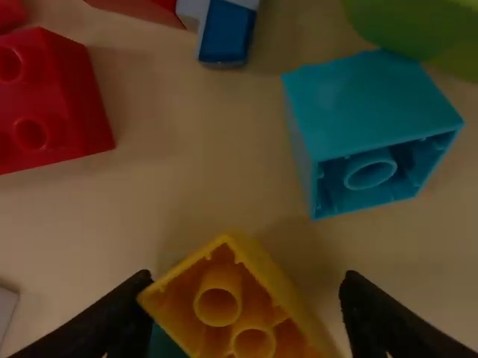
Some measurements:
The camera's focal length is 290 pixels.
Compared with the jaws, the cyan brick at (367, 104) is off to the right.
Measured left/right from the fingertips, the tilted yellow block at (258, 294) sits 0.3 cm right.
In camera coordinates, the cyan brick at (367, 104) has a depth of 6.6 cm.
